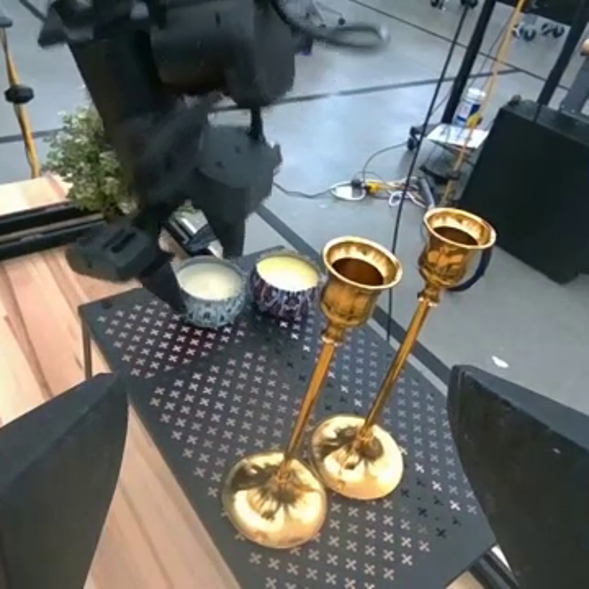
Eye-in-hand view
Query: Estimate how much forward motion is left before the fingertips draw even with the black perforated stand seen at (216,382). Round it.
Result: 26 cm.
Query: Please tell me how far I should go up or down in the tool frame to center on the shiny brass candlestick seen at (274,496). Round it.
Result: Down 17 cm.
Query: How far must the end effector move forward until its tips are level with the shiny brass candlestick seen at (274,496)? Round it.
Result: 17 cm.
